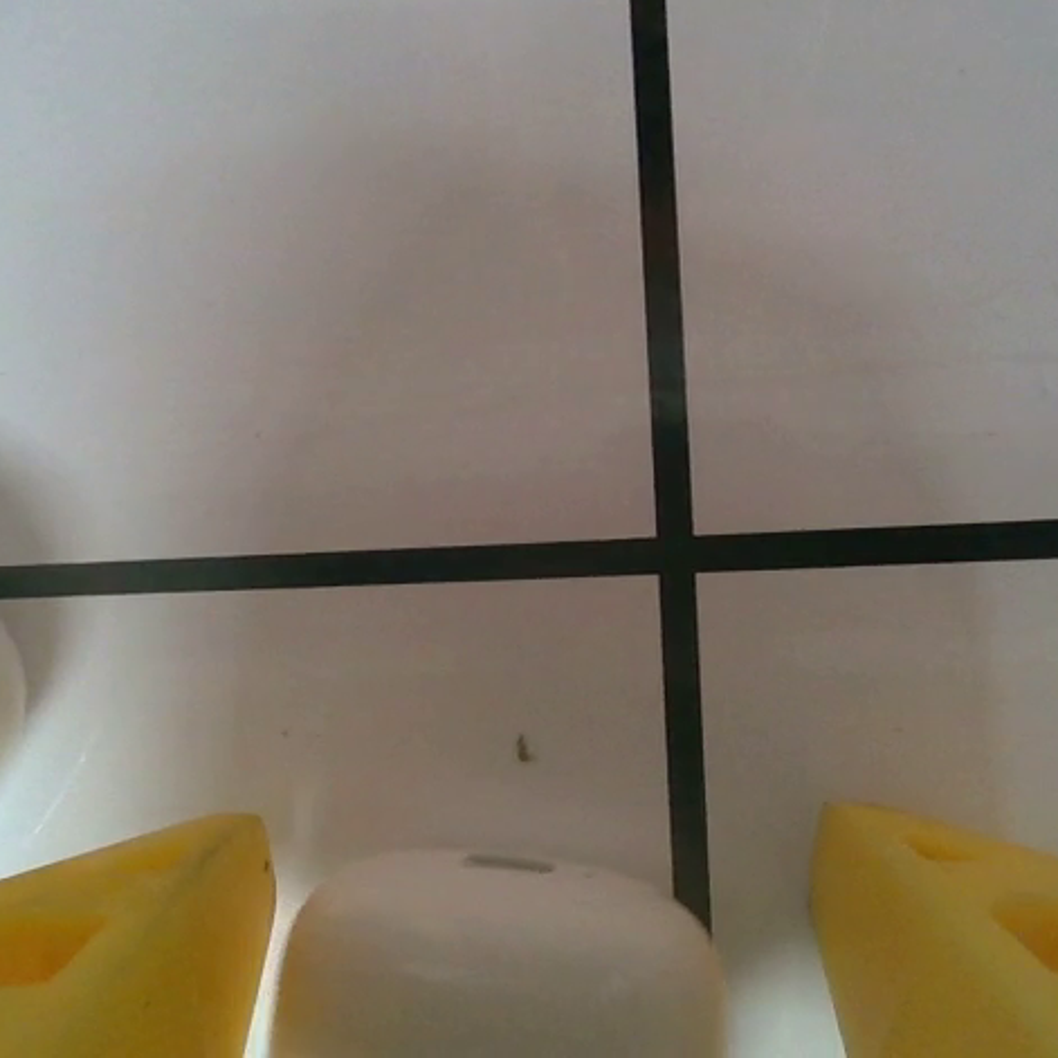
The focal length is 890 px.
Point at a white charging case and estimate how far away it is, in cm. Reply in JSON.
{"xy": [423, 955], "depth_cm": 8.2}
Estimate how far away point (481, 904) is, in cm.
8.6
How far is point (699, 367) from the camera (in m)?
0.095
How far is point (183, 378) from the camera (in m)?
0.104
